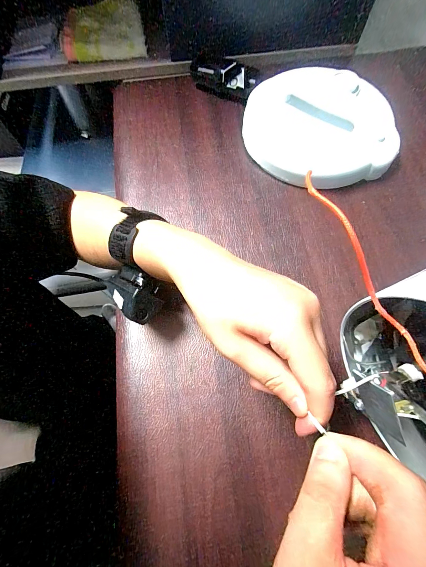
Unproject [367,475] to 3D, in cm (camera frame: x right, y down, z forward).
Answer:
(7.1, 8.8, 12.4)

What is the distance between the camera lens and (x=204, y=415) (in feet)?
0.89

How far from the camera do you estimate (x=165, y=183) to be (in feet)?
1.24

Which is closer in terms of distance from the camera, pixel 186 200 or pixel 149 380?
pixel 149 380

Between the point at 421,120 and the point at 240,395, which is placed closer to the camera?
the point at 240,395

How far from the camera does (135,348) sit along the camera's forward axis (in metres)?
0.29

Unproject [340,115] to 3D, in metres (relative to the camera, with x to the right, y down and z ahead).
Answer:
(0.175, -0.231, 0.373)

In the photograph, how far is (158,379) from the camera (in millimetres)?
284

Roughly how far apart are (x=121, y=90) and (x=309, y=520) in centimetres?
57.8

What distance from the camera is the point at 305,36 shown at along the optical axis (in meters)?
0.56

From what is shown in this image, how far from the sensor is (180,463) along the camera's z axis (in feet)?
0.84

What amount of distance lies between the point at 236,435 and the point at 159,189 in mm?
315

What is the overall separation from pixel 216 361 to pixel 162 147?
31.5 cm

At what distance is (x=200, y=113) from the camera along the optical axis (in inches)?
16.78

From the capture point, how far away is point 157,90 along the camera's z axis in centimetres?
45.5

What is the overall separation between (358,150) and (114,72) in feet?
1.32

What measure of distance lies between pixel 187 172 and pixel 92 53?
28.2cm

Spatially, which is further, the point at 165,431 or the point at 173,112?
the point at 173,112

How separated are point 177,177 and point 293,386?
1.061 feet

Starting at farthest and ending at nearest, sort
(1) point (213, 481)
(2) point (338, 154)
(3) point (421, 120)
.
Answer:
(3) point (421, 120) > (2) point (338, 154) > (1) point (213, 481)

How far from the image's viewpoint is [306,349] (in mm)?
144

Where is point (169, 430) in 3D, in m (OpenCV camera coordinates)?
(-0.043, 0.145, 0.266)

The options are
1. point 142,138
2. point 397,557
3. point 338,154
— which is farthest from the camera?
point 142,138
